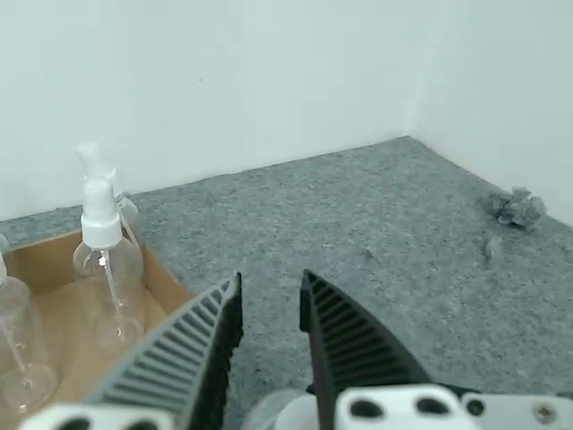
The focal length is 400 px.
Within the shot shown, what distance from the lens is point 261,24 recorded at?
0.54 m

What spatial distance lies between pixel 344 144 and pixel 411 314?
1.259ft

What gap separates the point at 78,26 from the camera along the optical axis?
429mm

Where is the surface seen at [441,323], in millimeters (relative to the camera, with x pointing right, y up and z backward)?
(172, -116, -445)

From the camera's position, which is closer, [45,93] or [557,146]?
[45,93]

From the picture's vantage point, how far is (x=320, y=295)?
111 mm

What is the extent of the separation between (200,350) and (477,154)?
0.74 m

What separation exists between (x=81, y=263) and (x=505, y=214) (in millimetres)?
566

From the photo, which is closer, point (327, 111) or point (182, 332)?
point (182, 332)

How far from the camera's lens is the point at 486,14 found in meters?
0.66

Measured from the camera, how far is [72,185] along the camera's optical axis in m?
0.52

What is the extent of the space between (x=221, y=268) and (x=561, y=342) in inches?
15.07

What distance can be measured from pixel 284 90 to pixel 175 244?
0.951 feet

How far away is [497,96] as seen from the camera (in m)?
0.66

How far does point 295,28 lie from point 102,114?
0.28 m

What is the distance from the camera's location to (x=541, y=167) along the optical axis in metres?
0.63

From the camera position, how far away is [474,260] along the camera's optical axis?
0.53 m

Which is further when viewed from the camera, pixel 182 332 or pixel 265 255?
pixel 265 255

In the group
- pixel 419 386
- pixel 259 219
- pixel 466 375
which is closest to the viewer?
pixel 419 386

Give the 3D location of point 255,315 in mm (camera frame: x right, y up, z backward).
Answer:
(-31, -103, -425)

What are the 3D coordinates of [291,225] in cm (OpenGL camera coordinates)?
(0.8, -0.9, -53.8)

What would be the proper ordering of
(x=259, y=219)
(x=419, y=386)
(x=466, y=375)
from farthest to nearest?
(x=259, y=219) → (x=466, y=375) → (x=419, y=386)

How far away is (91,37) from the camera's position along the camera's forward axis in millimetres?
441
